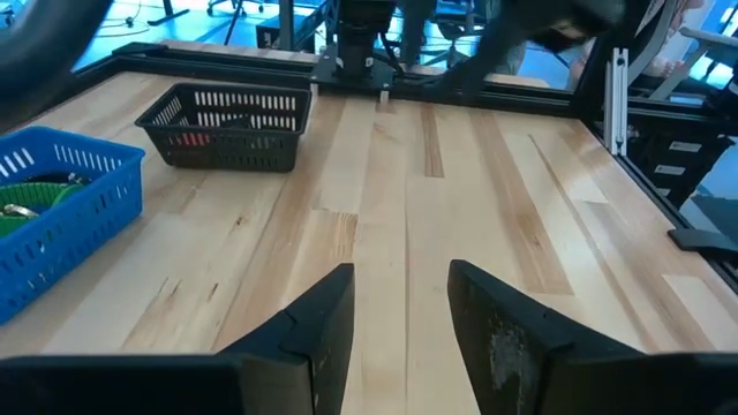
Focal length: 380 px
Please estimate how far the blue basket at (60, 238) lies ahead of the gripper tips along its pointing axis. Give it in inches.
5 inches.

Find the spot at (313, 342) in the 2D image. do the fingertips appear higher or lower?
Higher.

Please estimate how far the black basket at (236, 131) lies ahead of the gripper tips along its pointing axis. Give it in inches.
10 inches.

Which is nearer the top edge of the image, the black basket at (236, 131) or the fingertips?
The black basket at (236, 131).

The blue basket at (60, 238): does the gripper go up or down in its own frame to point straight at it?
Down.

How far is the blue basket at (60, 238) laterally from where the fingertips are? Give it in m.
Left: 0.22 meters.

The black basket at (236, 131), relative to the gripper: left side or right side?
Left.

